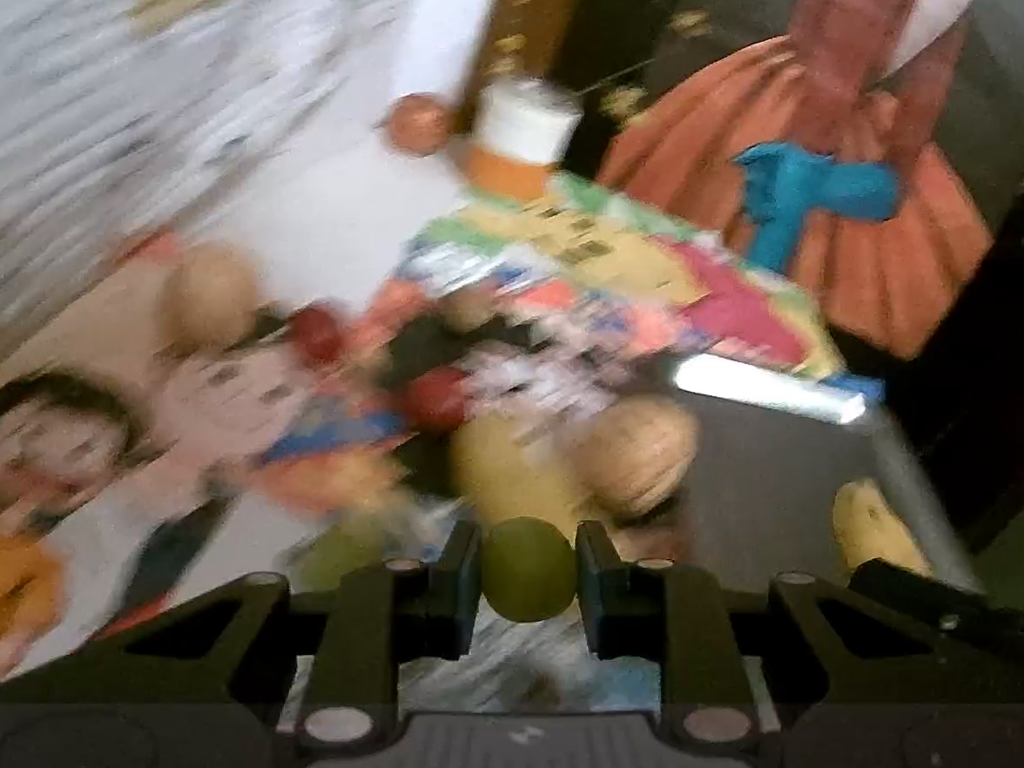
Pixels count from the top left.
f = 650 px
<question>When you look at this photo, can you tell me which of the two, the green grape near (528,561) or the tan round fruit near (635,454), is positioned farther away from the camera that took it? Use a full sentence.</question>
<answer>Depth comparison of the green grape near (528,561) and the tan round fruit near (635,454): the farther is the tan round fruit.</answer>
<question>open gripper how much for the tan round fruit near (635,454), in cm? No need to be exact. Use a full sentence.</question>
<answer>The tan round fruit near (635,454) measures 5 centimetres across.</answer>
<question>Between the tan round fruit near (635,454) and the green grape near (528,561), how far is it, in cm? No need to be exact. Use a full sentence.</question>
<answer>The straight-line distance between the green grape near (528,561) and the tan round fruit near (635,454) is 15 centimetres.</answer>
